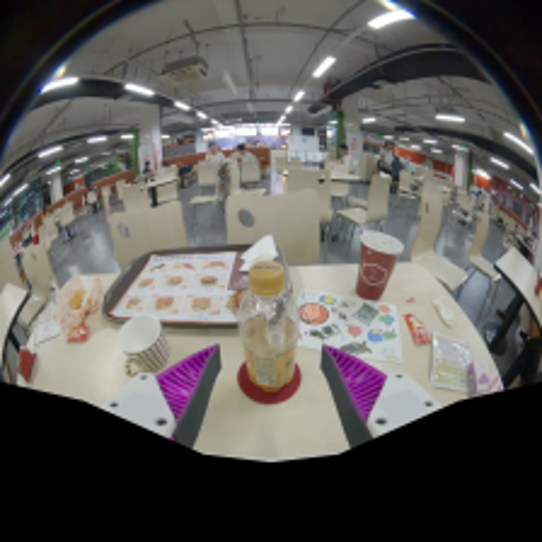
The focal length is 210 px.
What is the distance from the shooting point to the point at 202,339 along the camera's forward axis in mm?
327

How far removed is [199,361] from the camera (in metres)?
0.115

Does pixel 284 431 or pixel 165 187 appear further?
pixel 165 187

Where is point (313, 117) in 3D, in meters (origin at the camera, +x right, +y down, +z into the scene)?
(1.458, -5.423, 5.957)

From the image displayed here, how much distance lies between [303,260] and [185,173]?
232.63 inches

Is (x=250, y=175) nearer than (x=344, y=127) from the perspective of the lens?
Yes

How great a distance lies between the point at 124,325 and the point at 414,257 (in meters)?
1.493

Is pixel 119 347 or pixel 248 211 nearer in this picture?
pixel 119 347

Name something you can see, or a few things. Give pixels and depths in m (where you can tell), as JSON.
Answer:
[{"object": "clear bottle", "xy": [269, 339]}, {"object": "cream table", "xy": [291, 417], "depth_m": 0.218}, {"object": "white cup", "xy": [146, 344]}, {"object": "pale counter", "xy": [231, 417], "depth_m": 0.216}, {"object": "red cup", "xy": [376, 264], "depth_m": 0.359}, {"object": "red coaster", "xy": [269, 395], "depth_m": 0.246}]

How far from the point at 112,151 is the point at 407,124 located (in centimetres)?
1033.6

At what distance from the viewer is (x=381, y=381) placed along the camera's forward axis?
87 mm

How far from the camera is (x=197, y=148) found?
613.7cm

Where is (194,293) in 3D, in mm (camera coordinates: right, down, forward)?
(-162, 51, 421)

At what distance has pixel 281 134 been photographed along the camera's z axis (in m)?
6.330

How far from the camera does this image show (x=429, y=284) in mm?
443

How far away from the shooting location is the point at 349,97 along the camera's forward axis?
4.427m

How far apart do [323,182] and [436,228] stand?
0.966 metres

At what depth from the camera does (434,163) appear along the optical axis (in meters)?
5.260
